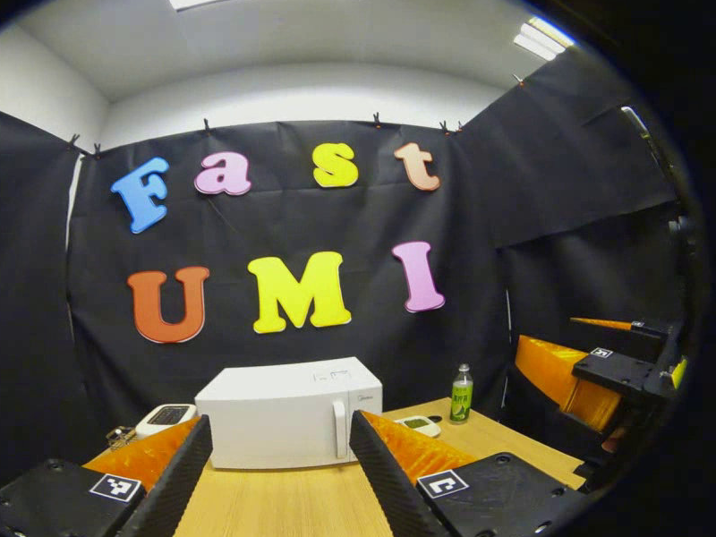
Of the white microwave at column 287, row 413 and the point at column 446, row 319, is the latter farther from the camera? Answer yes or no. -> yes
Between the point at column 301, row 490 and the green bottle at column 462, row 394, which is nearer the lens? Reply in plain English. -> The nearer one is the point at column 301, row 490.
Which has the lower depth value, the point at column 434, row 361 or the point at column 249, row 462? Reply in plain English. -> The point at column 249, row 462 is closer to the camera.
Would the point at column 418, row 423 be farther from the viewpoint than the point at column 332, row 305? Answer yes or no. -> no
